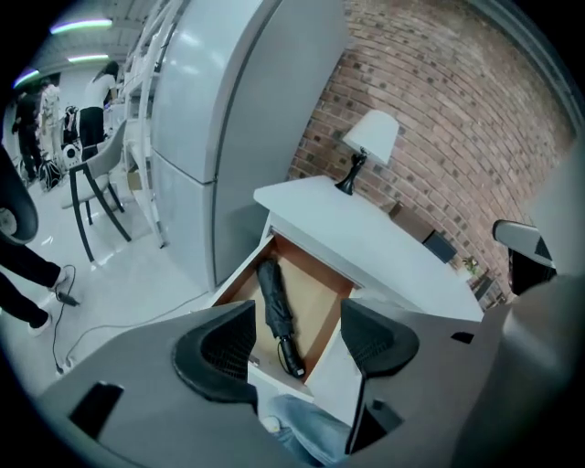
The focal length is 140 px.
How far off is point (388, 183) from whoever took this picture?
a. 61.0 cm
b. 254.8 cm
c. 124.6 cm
a
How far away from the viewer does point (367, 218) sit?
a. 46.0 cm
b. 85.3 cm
a
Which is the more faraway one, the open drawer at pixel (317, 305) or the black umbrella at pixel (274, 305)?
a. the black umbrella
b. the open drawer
b
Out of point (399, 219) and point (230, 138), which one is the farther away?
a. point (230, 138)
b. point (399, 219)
b
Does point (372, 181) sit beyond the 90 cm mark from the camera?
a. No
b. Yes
a
